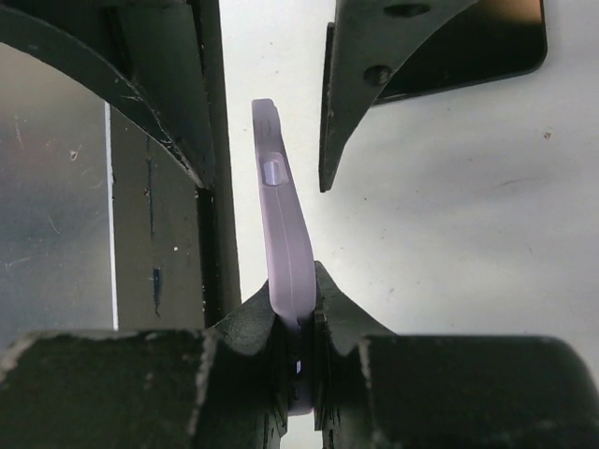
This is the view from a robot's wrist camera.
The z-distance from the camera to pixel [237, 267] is 335 millimetres.
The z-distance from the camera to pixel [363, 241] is 282 millimetres.
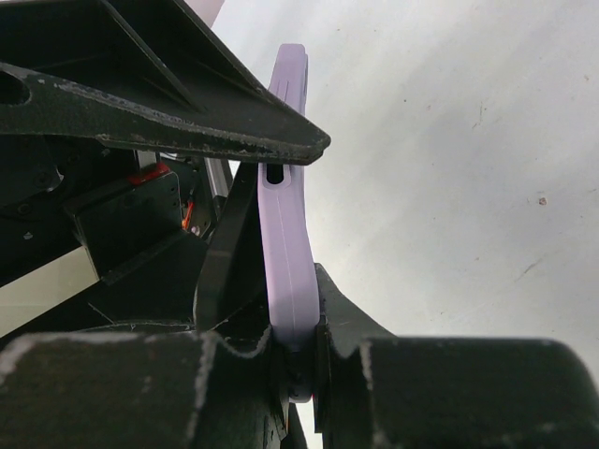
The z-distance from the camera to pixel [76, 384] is 32 millimetres.
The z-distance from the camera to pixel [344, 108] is 328 millimetres.
